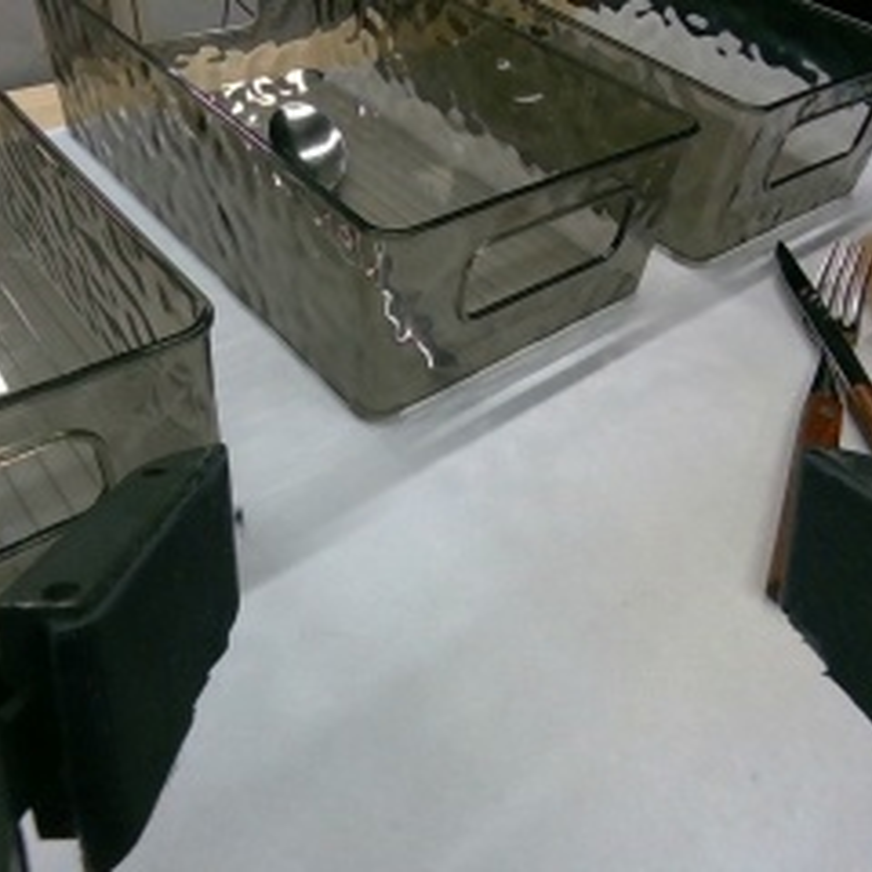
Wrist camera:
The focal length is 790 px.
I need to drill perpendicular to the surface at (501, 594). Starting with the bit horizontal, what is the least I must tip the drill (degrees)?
90
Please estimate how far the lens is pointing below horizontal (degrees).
46
